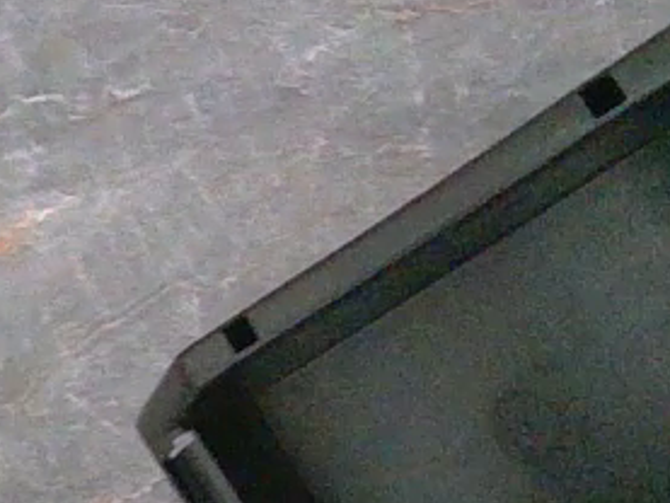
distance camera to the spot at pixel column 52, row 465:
30.5 centimeters.
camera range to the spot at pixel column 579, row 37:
27.5 centimeters.
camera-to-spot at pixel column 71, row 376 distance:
30.5 centimeters.
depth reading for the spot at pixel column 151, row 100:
30.3 centimeters.
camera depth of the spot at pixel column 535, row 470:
26.8 centimeters.
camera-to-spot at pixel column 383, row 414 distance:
27.9 centimeters.
